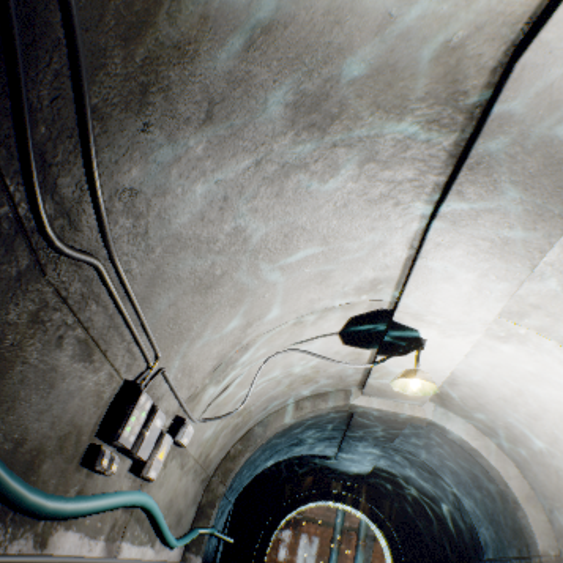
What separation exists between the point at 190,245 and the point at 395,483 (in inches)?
388

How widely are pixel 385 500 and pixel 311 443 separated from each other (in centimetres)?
440

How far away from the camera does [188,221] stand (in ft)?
9.05

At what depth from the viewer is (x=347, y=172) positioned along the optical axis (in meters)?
3.23

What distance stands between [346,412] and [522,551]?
3.05 m

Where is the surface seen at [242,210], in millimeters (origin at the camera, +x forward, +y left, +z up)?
(3043, 239, 396)

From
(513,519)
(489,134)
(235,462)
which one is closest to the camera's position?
(489,134)

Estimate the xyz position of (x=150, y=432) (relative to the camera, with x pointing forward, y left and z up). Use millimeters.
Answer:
(3408, 931, -1076)

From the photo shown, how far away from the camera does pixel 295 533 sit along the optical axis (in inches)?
999

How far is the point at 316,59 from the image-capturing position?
7.99 ft

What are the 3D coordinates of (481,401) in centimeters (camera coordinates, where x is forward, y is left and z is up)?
(599, -236, -144)

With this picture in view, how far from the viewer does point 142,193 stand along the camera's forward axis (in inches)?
91.7

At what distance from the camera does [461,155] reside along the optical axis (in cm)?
322

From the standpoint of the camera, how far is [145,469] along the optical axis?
11.7 feet

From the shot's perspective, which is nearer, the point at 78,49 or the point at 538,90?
the point at 78,49

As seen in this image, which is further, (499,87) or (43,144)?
(499,87)

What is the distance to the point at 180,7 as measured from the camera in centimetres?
176

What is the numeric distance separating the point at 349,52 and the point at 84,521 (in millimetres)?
3034

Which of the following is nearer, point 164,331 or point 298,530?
point 164,331

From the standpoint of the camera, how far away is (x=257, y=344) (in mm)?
4712

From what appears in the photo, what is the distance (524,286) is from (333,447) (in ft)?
22.1

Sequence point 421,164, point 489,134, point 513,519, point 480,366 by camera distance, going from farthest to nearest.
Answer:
1. point 513,519
2. point 480,366
3. point 421,164
4. point 489,134

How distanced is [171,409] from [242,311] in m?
1.01
